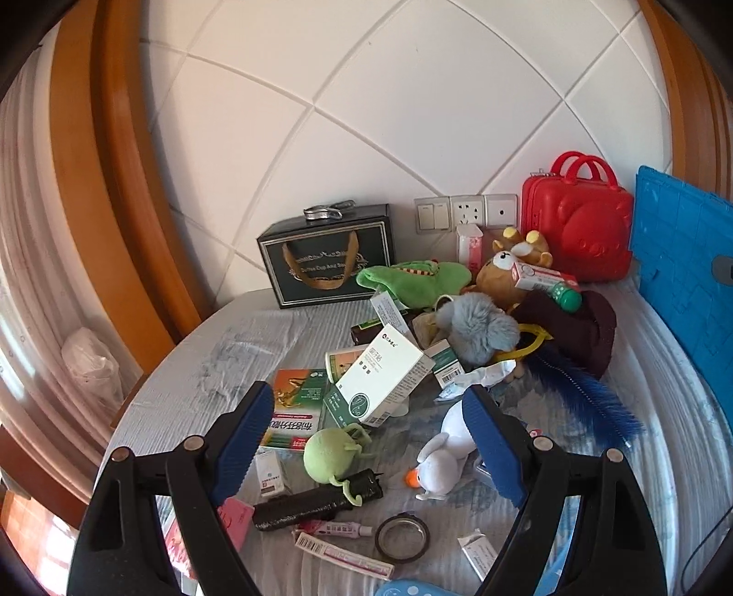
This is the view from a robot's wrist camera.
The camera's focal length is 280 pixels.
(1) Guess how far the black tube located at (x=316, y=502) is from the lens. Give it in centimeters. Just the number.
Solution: 24.6
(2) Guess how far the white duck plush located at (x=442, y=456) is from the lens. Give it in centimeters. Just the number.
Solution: 25.4
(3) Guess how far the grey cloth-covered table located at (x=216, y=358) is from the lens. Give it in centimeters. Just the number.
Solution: 52.6
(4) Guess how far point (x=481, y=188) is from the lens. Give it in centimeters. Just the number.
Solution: 56.4
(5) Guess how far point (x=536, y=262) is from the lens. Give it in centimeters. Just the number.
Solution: 44.1
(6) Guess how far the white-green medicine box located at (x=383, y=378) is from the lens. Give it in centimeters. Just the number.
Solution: 32.5
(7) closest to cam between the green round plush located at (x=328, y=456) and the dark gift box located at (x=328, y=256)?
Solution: green round plush
